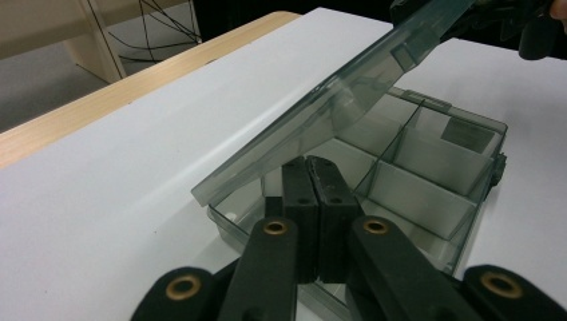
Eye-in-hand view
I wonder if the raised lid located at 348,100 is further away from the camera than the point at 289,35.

No.

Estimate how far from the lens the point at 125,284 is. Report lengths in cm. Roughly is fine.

18 cm.

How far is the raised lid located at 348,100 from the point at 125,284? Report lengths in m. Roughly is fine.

0.18 m.

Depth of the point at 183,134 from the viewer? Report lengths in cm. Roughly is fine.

28 cm.

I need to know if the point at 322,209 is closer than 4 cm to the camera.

No.

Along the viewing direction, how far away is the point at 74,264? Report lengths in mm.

190 mm.

